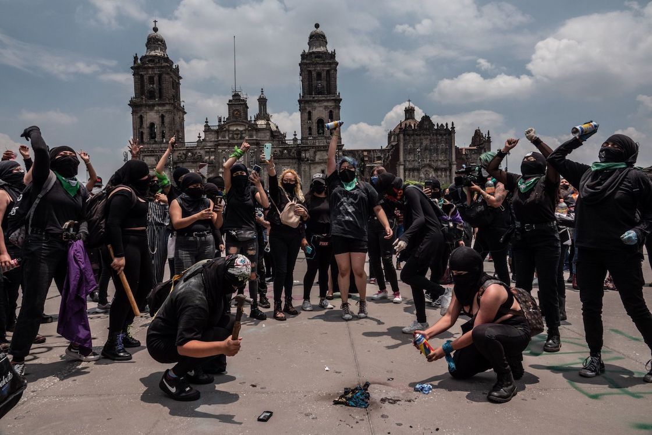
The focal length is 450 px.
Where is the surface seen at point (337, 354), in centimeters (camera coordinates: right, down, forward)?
(11, 133, 433)

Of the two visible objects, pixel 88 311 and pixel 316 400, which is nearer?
pixel 316 400

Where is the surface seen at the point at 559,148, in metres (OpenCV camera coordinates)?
(2.14, -0.63, 4.09)

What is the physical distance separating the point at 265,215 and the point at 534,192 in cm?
329

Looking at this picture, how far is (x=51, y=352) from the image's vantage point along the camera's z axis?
4492 mm

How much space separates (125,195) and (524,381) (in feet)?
12.8

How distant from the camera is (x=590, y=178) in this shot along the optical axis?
12.8 feet

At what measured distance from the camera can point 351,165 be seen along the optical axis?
5660 mm

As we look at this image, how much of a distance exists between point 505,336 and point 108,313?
5.46 metres

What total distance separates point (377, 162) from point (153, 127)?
3628 centimetres

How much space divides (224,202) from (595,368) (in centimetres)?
499

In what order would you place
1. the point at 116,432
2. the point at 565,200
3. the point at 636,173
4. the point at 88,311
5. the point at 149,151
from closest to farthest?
the point at 116,432 → the point at 636,173 → the point at 88,311 → the point at 565,200 → the point at 149,151

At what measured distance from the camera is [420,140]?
6969 cm

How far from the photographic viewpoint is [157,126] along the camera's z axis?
223ft

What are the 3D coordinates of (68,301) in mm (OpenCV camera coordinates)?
(-2343, 764, 4066)

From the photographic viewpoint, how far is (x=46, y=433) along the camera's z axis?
9.25 ft

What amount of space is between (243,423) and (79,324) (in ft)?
6.90

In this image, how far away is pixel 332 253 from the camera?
20.7 feet

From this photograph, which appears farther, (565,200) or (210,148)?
(210,148)

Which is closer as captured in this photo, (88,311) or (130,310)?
(130,310)

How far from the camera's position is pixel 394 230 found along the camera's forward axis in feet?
30.0

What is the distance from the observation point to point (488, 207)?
5777 mm

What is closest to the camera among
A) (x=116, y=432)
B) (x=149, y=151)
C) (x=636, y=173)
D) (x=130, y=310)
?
(x=116, y=432)
